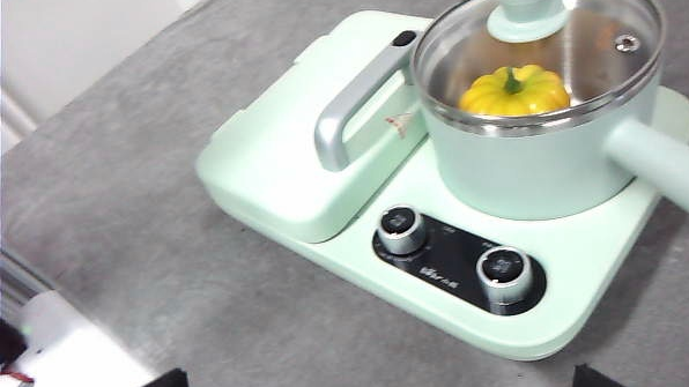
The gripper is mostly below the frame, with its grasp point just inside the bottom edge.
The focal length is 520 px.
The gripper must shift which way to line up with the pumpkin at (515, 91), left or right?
I'd say right.
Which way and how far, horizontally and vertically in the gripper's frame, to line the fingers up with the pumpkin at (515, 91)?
It's 0.096 m right and 0.049 m up in the gripper's frame.
